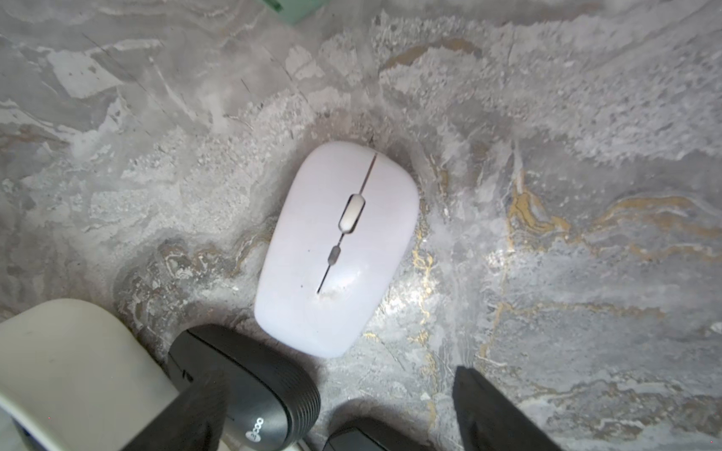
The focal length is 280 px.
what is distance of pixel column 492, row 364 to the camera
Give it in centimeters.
Roughly 16.7 centimeters from the viewpoint.
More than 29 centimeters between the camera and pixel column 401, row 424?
No.
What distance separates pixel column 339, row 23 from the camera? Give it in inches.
Somewhere near 4.5 inches.
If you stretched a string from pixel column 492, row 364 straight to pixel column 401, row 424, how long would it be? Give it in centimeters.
About 7.2 centimeters apart.
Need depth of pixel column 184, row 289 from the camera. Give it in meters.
Roughly 0.168 meters from the viewpoint.
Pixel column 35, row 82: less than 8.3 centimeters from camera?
No.
